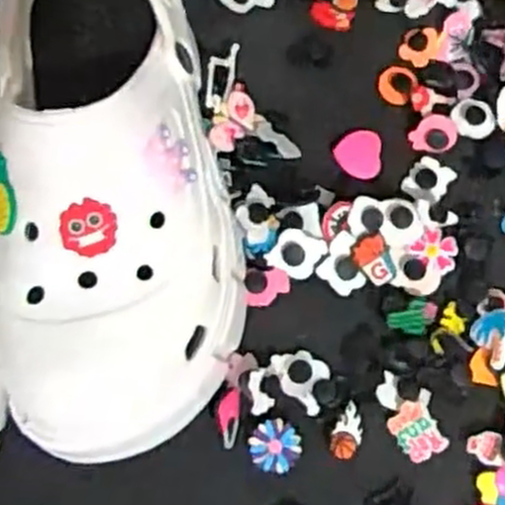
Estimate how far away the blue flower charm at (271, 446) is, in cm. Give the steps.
Edges: (277, 416), (277, 475)
Actual span ≈ 2.8 cm
Span in pixels = 475 - 416 = 59 px
Focal length ≈ 780 px
Distance from the camera = focal length · actual span / span in pixels = 780 · 2.8 / 59 = 37.0 cm
